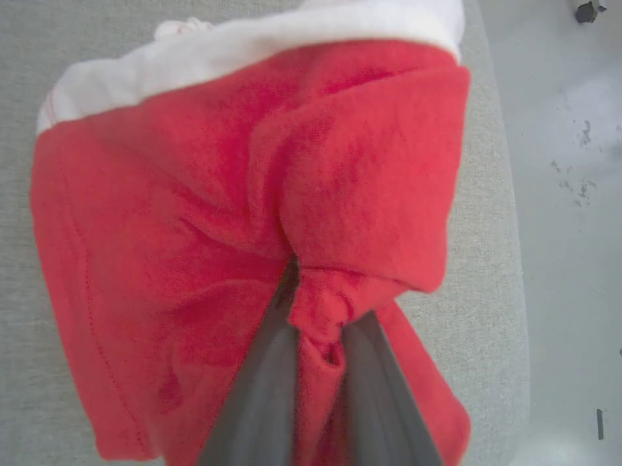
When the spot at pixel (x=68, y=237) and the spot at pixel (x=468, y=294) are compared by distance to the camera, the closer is the spot at pixel (x=68, y=237).
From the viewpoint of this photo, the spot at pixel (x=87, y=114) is 4.7 inches away.
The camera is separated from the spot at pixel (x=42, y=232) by 4.8 inches.
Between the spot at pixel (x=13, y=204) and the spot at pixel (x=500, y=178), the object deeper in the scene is the spot at pixel (x=500, y=178).
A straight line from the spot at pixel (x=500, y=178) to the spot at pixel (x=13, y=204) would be 11.5 inches long.
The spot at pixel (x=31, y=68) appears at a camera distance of 5.4 inches.
